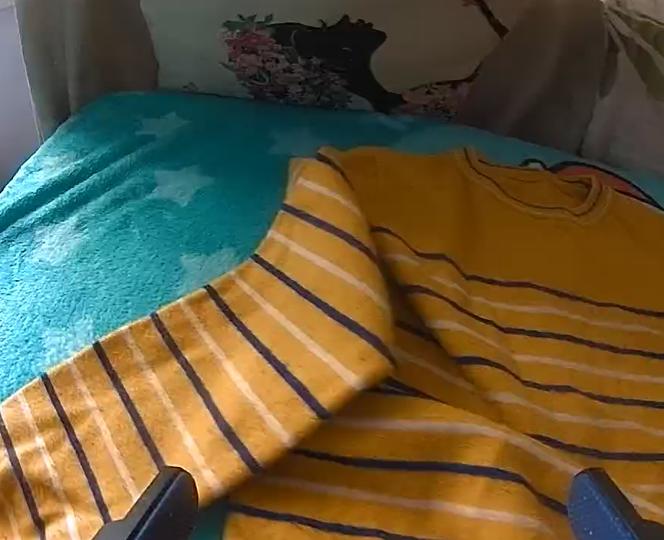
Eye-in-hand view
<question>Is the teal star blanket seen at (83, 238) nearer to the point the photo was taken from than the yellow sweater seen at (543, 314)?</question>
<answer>no</answer>
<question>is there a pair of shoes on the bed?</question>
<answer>no, there aren't any shoes in view.</answer>
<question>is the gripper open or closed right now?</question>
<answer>the gripper is open.</answer>
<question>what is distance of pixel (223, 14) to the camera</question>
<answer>Depth: 369 mm.</answer>
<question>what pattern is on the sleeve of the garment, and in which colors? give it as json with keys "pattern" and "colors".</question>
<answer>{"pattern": "stripes", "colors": ["navy", "cream"]}</answer>
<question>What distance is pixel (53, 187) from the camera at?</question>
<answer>Maybe 375 mm.</answer>
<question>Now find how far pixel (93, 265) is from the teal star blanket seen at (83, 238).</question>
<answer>Approximately 37 mm.</answer>
